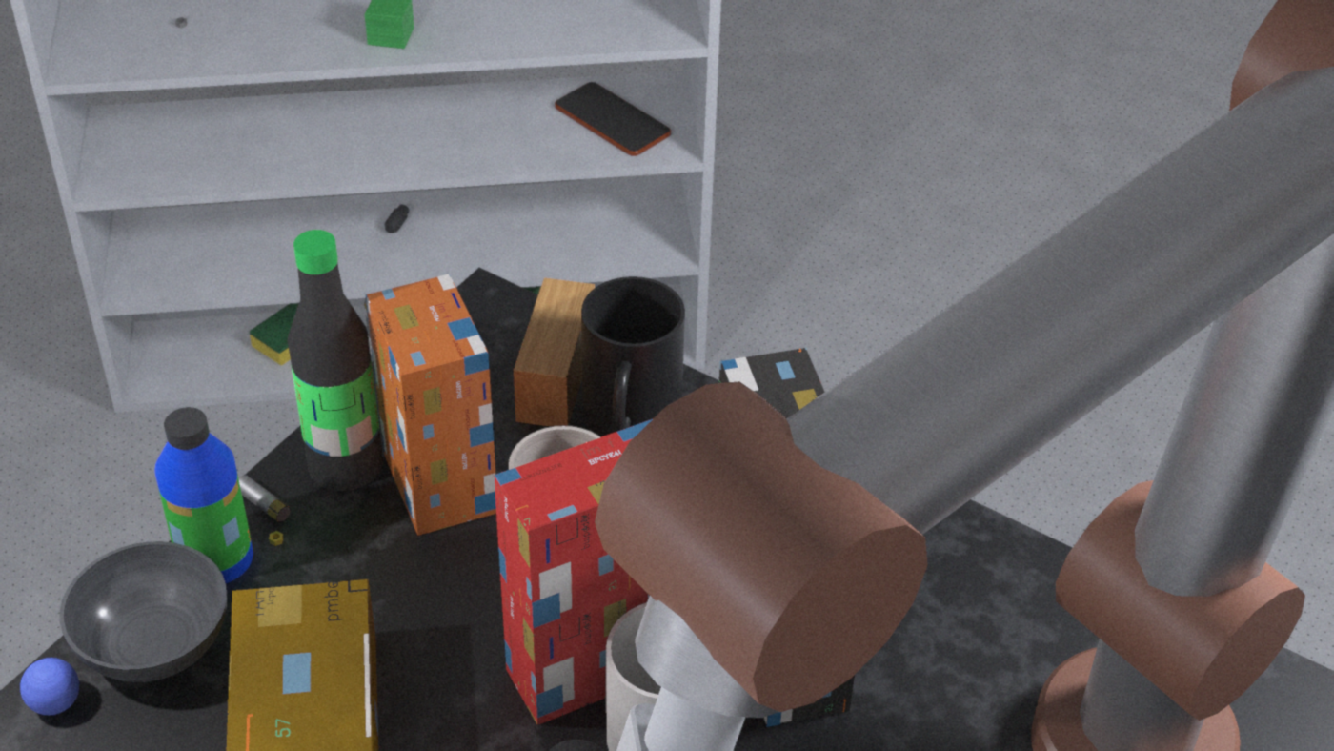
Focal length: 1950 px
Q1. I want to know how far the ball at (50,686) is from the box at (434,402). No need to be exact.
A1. 0.3 meters

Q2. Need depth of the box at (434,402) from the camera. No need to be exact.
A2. 1.4 meters

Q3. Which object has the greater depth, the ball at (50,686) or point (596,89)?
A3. point (596,89)

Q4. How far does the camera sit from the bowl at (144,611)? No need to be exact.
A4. 1.4 meters

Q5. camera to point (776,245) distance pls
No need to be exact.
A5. 3.0 meters

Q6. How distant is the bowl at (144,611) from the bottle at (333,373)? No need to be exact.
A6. 0.2 meters

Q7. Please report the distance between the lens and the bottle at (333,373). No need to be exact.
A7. 1.5 meters

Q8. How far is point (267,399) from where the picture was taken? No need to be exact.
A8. 2.7 meters

